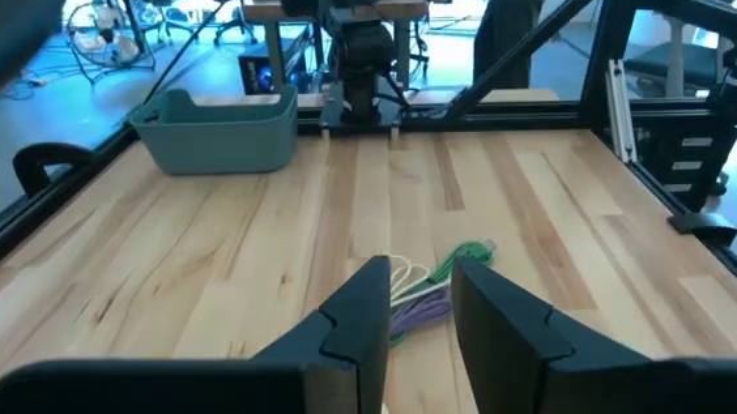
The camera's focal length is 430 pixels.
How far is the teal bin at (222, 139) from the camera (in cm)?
55.1
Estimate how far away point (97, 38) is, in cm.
410.3
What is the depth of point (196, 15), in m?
4.620
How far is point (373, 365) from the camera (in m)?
0.072
